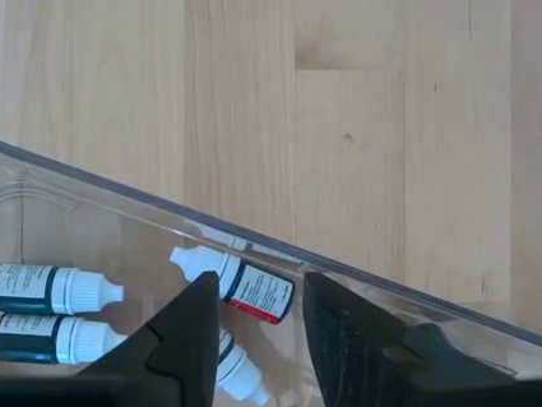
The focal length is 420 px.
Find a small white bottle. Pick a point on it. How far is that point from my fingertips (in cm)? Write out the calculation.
Where the fingertips would meet: pixel (257, 299), depth ≈ 10.9 cm
Small white bottle: pixel (33, 338), depth ≈ 14.7 cm
Ahead = object depth − fingertip depth = 14.7 − 10.9 = 3.8 cm
Right of the fingertips ≈ -7.6 cm
Down from the fingertips ≈ 2.1 cm
Distance = √(ahead² + right² + down²) = √(3.8² + (-7.6)² + 2.1²) = 8.8 cm
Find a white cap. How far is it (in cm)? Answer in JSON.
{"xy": [87, 337], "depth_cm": 14.8}
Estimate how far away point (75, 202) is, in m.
0.167
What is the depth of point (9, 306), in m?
0.151
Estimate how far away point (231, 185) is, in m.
0.170
